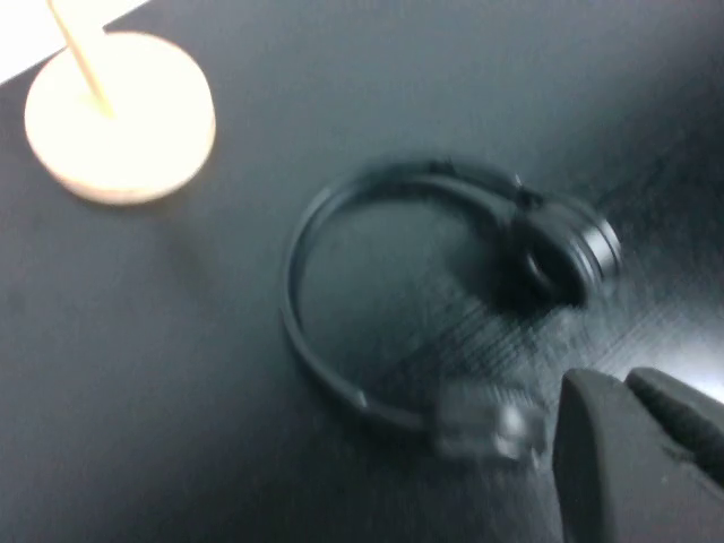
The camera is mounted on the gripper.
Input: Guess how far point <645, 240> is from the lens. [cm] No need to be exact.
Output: ~40 cm
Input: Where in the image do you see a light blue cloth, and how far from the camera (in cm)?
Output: light blue cloth not found
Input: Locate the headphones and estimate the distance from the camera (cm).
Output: <554, 250>, 35 cm
